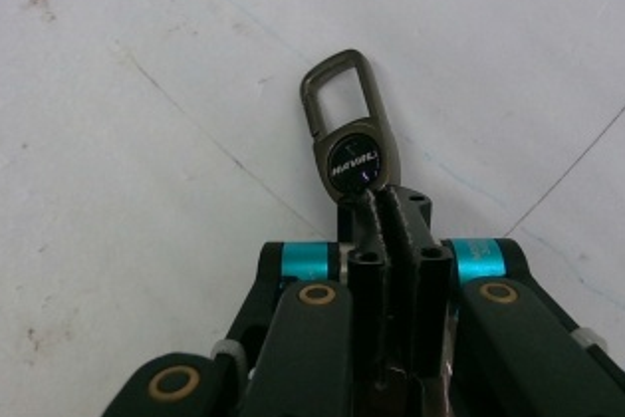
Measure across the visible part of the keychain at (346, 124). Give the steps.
Actual size ≈ 2.1 cm
Endpoints: (313, 135), (383, 113)
Size in the image = √((383 - 313)² + (135 - 113)²) = 73 px
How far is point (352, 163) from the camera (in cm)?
9.7
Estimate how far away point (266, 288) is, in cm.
8.6
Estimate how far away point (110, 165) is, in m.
0.14
